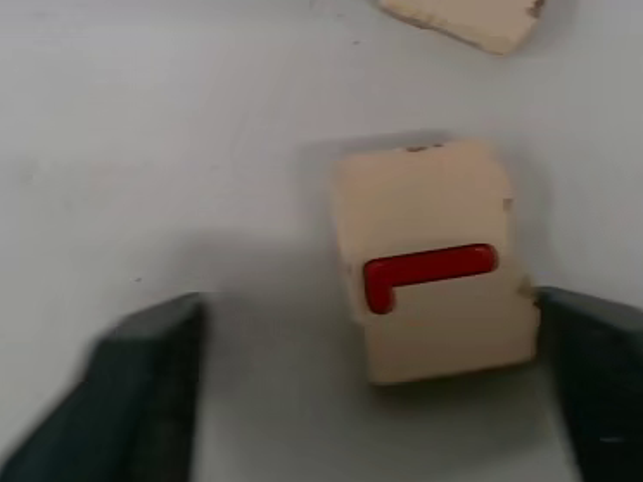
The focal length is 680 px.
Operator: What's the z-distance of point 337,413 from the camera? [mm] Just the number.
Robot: 101
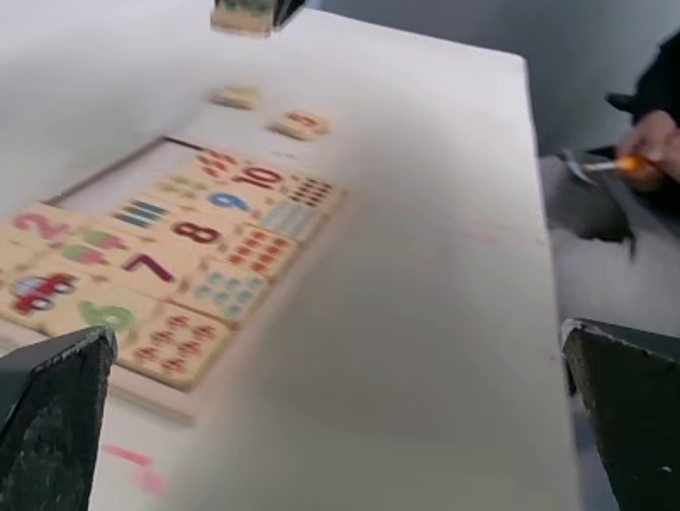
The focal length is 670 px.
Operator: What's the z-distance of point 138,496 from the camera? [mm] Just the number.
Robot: 172
